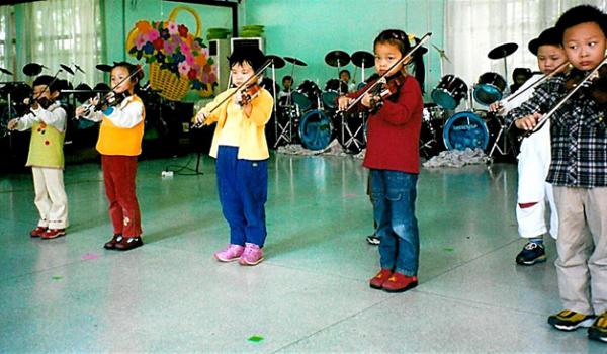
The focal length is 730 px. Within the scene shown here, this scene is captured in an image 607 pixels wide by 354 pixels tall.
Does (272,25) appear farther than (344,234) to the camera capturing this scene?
Yes

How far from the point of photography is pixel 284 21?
12.2 m

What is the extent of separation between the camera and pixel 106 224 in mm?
5207

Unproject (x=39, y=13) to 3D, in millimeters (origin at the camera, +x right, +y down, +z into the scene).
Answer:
(-4119, -2554, 11359)

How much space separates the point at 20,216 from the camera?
556cm

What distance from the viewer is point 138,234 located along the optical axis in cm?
440

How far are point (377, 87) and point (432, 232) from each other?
182 centimetres

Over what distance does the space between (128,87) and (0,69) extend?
21.9ft

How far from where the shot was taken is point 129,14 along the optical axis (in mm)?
11406

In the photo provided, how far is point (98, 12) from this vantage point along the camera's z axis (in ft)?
36.8

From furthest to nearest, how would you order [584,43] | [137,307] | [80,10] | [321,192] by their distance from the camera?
[80,10]
[321,192]
[137,307]
[584,43]

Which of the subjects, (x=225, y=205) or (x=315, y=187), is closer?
(x=225, y=205)

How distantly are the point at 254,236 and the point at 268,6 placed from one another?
912 centimetres

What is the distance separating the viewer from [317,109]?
10.9 m

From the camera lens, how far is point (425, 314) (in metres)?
3.02

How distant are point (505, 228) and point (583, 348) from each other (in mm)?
2229

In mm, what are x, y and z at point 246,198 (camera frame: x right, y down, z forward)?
(-304, 116, 3865)

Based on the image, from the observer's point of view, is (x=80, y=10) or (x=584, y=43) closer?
(x=584, y=43)

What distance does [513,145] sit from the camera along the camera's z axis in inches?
343

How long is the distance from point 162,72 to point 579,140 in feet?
31.3

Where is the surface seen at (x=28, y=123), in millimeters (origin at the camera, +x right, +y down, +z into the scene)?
(-1746, -338, 4621)

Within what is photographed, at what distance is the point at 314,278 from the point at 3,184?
5.14 metres

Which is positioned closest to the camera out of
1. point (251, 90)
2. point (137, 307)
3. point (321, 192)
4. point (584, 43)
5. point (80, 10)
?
point (584, 43)
